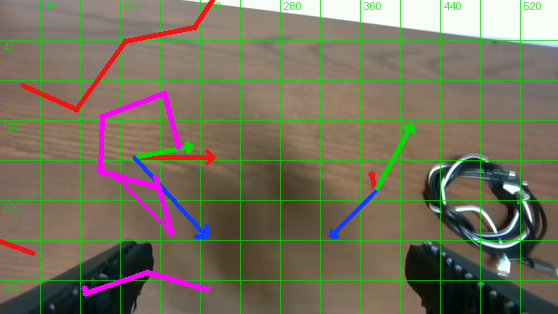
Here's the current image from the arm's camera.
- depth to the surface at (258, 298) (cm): 27.5
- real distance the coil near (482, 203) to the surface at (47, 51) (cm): 64.4
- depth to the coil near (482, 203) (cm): 35.3
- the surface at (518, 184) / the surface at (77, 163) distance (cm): 53.1
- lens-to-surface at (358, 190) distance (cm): 34.7
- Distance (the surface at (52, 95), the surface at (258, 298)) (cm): 37.5
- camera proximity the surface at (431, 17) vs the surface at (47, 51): surface at (47, 51)
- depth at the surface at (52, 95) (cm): 37.7
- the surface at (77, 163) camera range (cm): 33.0
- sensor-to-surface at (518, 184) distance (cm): 34.3
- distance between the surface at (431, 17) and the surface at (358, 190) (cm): 38.9
